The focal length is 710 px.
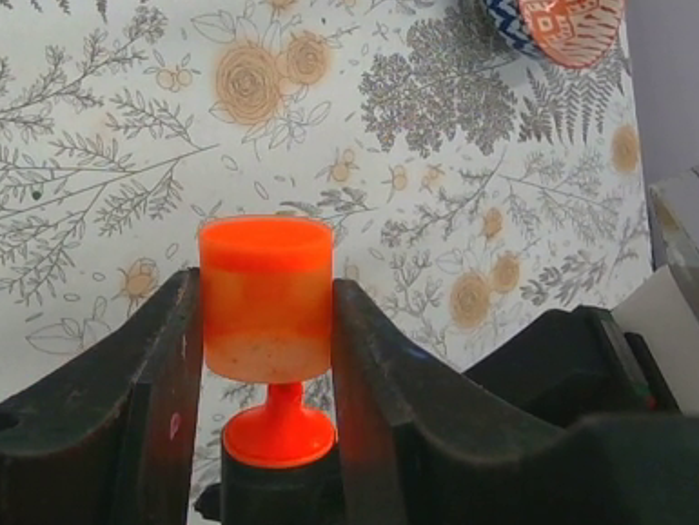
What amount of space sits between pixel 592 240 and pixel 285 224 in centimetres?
48.8

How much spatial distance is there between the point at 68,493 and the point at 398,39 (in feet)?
1.373

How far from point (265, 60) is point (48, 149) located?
0.418 ft

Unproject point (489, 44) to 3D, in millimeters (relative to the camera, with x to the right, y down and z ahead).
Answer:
(94, -148, 486)

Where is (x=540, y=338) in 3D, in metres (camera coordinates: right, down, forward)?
(0.050, 0.020, 0.197)

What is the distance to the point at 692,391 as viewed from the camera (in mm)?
184

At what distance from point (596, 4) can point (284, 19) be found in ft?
0.771

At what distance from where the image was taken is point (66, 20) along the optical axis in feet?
0.994

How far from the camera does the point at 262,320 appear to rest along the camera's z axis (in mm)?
136

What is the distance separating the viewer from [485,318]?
50.9cm

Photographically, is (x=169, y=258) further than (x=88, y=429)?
Yes

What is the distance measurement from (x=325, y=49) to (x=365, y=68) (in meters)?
0.031

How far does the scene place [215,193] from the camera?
1.187 ft

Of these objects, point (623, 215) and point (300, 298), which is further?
point (623, 215)

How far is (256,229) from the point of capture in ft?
0.454

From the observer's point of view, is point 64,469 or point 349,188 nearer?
point 64,469

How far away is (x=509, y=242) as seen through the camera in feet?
1.701

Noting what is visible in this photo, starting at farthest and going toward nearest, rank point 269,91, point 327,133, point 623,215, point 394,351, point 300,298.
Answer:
point 623,215
point 327,133
point 269,91
point 300,298
point 394,351

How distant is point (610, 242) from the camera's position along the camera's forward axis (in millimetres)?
602

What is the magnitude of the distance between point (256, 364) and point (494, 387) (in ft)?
0.279

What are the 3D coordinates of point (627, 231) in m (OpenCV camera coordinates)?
(0.228, -0.027, 0.615)

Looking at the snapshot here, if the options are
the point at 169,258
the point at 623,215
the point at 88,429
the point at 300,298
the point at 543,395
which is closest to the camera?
the point at 88,429

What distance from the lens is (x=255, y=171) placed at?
1.233 feet
